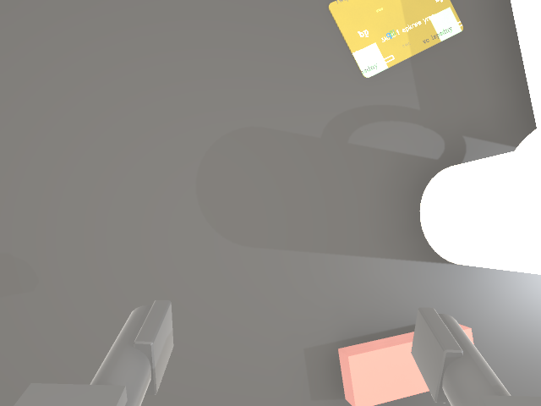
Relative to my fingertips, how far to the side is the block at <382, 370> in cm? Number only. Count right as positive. 5.7
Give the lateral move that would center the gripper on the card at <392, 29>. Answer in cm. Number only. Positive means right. 7.3
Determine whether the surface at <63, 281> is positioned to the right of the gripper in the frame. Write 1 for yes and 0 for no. 0
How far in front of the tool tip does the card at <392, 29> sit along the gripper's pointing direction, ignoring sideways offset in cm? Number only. 17.3
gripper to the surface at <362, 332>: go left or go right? right
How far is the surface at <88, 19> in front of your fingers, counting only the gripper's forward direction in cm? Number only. 13.1
